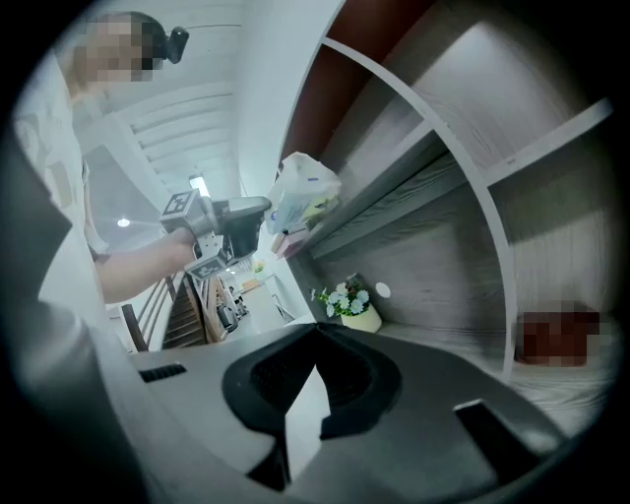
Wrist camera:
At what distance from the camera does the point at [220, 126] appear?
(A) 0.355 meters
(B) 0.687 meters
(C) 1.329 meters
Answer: (C) 1.329 meters
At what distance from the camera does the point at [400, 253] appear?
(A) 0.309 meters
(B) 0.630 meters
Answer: (A) 0.309 meters
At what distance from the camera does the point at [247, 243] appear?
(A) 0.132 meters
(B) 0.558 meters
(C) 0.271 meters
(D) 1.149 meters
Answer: (C) 0.271 meters
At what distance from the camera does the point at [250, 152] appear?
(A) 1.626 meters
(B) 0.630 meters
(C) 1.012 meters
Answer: (C) 1.012 meters
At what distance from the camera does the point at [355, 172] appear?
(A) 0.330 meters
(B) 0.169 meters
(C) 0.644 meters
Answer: (A) 0.330 meters
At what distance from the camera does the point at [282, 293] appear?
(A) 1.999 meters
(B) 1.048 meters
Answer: (A) 1.999 meters
